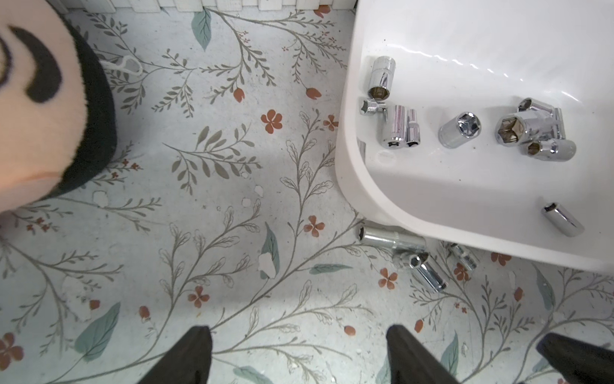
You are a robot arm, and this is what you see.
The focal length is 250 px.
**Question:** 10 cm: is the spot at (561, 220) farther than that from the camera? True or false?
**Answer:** True

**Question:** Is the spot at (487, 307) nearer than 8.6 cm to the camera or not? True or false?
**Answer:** False

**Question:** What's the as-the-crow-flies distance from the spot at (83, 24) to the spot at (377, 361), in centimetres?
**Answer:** ~30 cm

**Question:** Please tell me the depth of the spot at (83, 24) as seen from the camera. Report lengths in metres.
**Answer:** ~0.18 m

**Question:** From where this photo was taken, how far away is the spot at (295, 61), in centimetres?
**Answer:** ~20 cm

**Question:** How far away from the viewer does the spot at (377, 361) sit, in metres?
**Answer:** ~0.16 m

